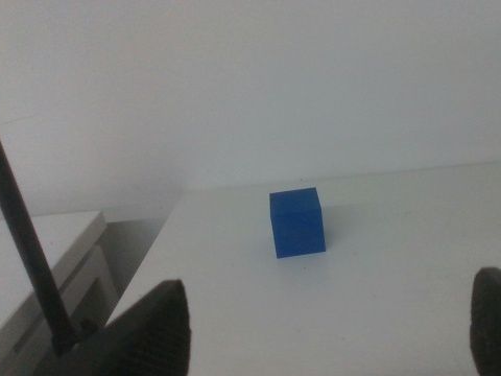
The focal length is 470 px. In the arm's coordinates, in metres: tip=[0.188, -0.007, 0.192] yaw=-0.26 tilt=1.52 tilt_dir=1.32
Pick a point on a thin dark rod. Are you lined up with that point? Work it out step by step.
Thin dark rod: pixel (26, 230)
Spot straight below the gripper: below the picture
Error right in the picture ≈ -0.276 m
Error up in the picture ≈ 0.280 m
Picture right, in the arm's axes = (cos(yaw), sin(yaw)) = (cos(-0.26), sin(-0.26)) = (0.966, -0.257)
Picture up, in the arm's axes = (-sin(yaw), cos(yaw)) = (0.257, 0.966)
Move = error right × picture right + error up × picture up = -0.276 × (0.966, -0.257) + 0.280 × (0.257, 0.966) = (-0.195, 0.341) m
Target = tip + move = (0.188, -0.007) + (-0.195, 0.341) = (-0.007, 0.334) m
Length of the move = √((-0.195)² + 0.341²) = 0.393 m
Lined up (within 0.02 m)? 0.393 ≥ 0.02, so no
